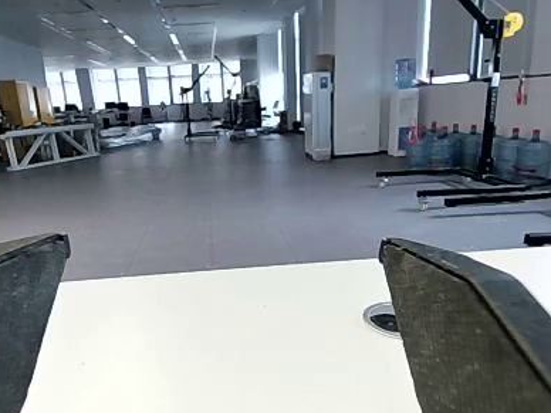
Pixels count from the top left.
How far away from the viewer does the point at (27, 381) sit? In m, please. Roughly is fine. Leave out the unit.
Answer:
0.08
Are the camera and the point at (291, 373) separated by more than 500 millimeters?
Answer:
No
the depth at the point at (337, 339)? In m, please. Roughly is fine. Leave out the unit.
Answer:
0.33
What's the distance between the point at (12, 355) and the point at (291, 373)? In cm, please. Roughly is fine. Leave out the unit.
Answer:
24
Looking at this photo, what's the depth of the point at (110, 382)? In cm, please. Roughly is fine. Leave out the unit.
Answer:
28
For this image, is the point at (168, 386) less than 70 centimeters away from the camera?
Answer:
Yes
